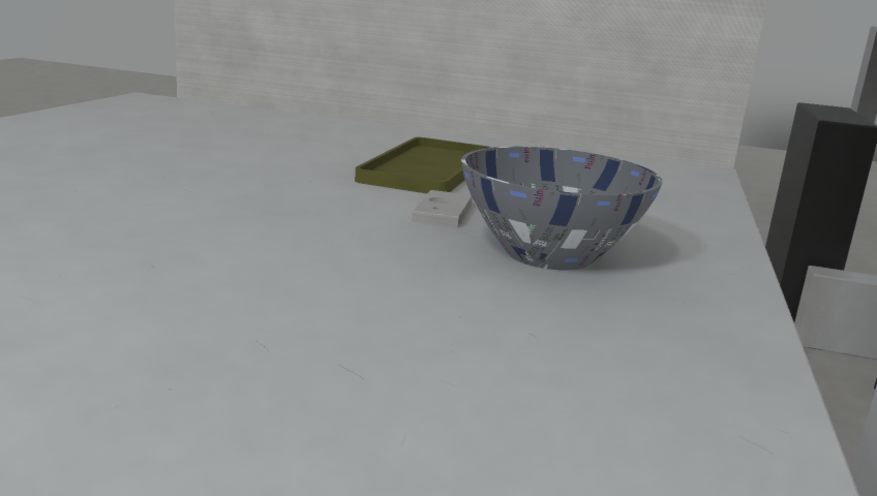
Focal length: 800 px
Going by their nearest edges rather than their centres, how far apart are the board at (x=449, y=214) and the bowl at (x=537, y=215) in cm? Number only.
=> 3.8
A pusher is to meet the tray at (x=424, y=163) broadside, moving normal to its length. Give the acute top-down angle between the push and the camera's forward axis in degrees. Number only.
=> 73
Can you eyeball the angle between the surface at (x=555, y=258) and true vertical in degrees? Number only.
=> 39
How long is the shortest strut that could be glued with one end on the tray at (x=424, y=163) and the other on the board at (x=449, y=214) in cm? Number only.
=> 2.0
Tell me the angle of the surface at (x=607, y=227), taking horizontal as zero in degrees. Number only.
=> 61
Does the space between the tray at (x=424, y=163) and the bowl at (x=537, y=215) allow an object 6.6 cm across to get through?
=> yep
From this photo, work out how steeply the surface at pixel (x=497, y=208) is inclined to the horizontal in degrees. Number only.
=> 63
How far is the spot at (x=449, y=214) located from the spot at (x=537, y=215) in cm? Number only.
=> 14.2
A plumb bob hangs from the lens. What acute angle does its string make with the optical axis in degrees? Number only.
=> 71
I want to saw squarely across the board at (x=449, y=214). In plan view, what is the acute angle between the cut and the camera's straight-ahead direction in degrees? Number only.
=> 79
